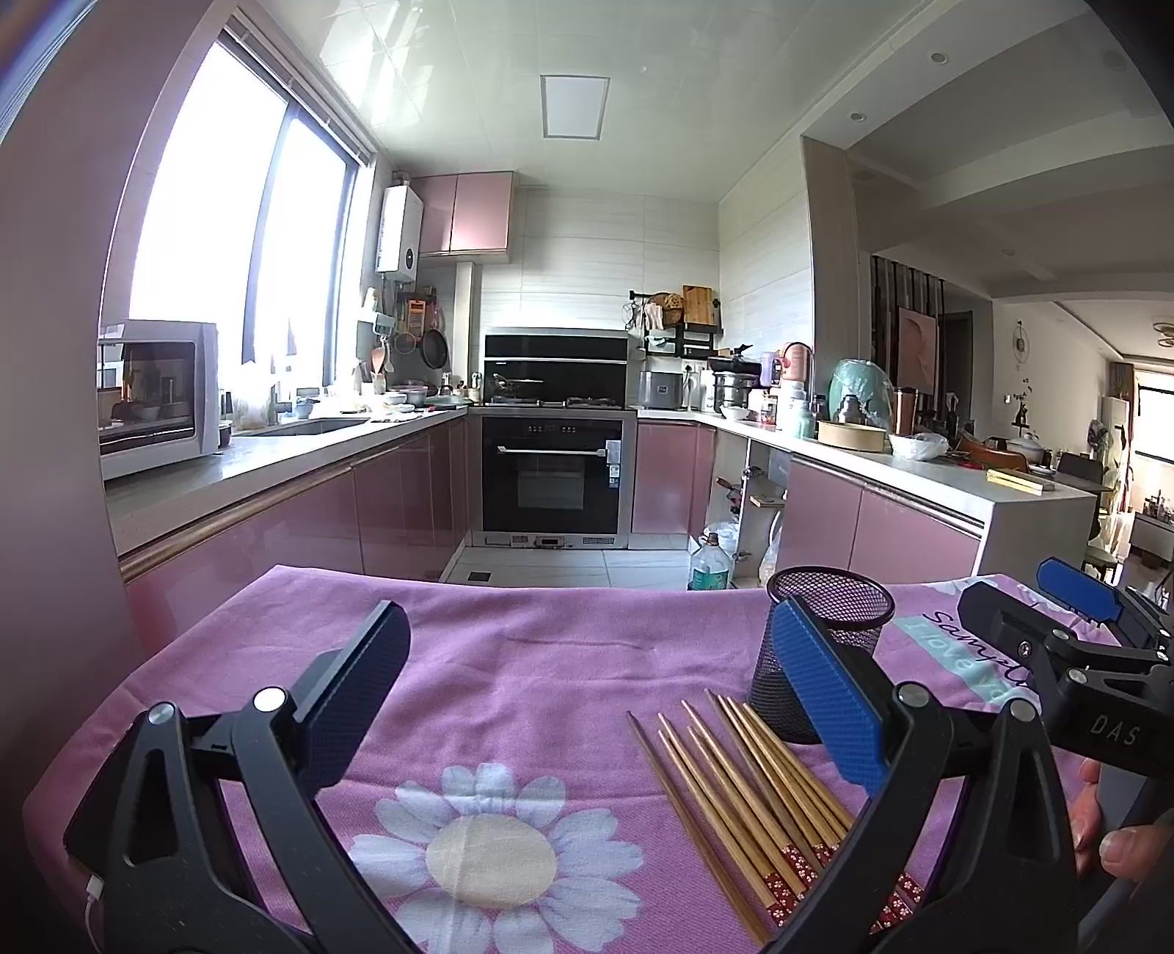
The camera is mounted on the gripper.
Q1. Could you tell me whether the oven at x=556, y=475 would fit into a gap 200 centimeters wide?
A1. yes

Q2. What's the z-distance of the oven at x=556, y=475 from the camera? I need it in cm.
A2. 246

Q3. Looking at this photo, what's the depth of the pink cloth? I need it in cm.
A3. 27

